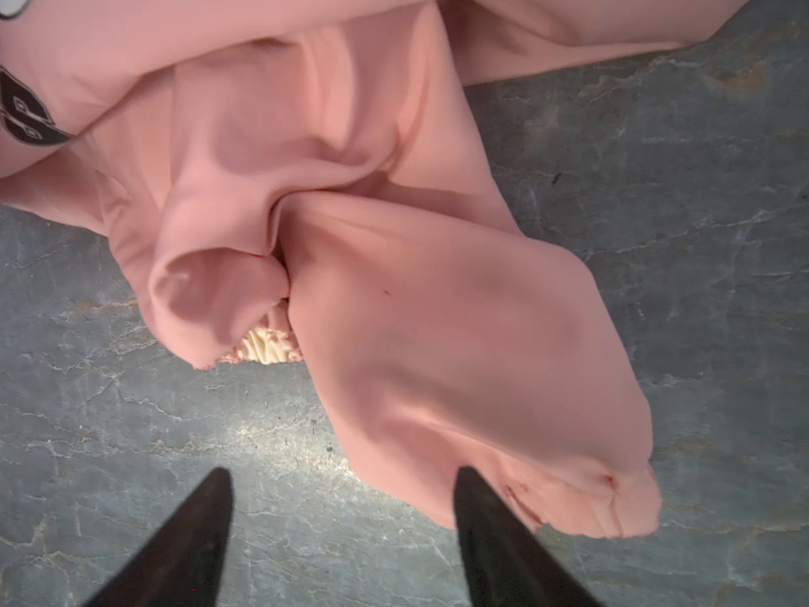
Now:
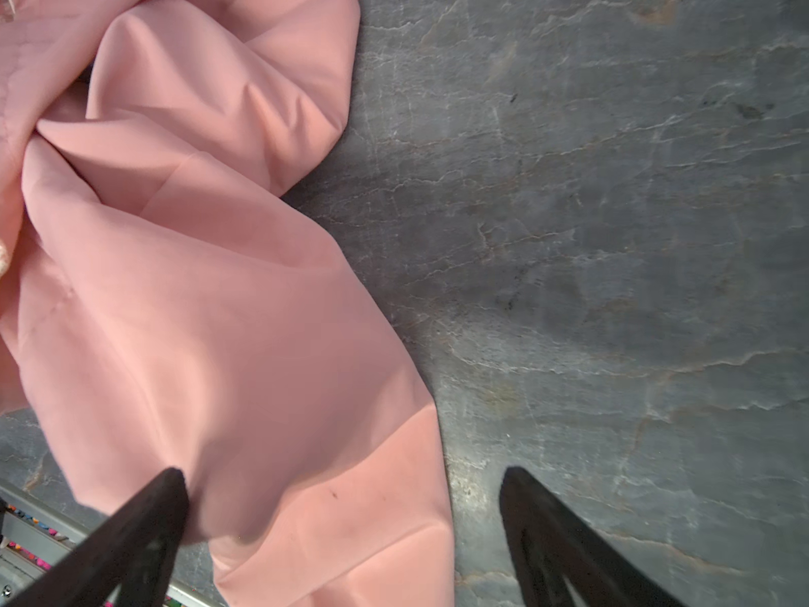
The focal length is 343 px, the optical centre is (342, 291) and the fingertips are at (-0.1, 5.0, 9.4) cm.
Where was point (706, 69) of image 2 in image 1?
[804, 154]
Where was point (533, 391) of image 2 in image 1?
[585, 540]
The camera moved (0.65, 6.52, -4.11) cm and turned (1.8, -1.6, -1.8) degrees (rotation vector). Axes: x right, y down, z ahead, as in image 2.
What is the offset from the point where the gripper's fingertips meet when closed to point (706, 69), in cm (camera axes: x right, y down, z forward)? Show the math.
Match in image 1: (804, 154)
Lens distortion: small
Corrected for the turn = (804, 154) rotated by (-1.8, 1.6, 1.8) degrees = (830, 176)
Shift in x = 830 − 706 = 124 px
Pixels from centre = 830 − 342 = 488 px
Depth = (focal length × move right − pixels from centre × move ahead) / shift = (343 × 0.65 − 488 × (-4.11)) / 124 = (222.95 − (-2005.68)) / 124 = 2228.63 / 124 = 18.0 cm
Right of the camera ≈ 19.2 cm
Down from the camera ≈ -10.9 cm
Offset = (right, down, depth) − fingertips = (19.2, -10.9, 18.0) − (-0.1, 5.0, 9.4) = (19.3, -15.9, 8.6) cm
Would the fingertips close on that exact spot? no
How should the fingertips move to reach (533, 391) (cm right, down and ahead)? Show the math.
Match in image 1: (585, 540)
Lens distortion: small
Corrected for the turn = (585, 540) rotated by (-1.8, 1.6, 1.8) degrees = (597, 570)
Shift in y = 570 − 391 = 179 px
Pixels from centre = 570 − 291 = 279 px
Depth = (focal length × move down − pixels from centre × move ahead) / shift = (343 × 6.52 − 279 × (-4.11)) / 179 = (2236.36 − (-1146.69)) / 179 = 3383.05 / 179 = 18.9 cm
Right of the camera ≈ 10.5 cm
Down from the camera ≈ 5.2 cm
Offset = (right, down, depth) − fingertips = (10.5, 5.2, 18.9) − (-0.1, 5.0, 9.4) = (10.6, 0.2, 9.5) cm
Would the fingertips close on that exact spot? no
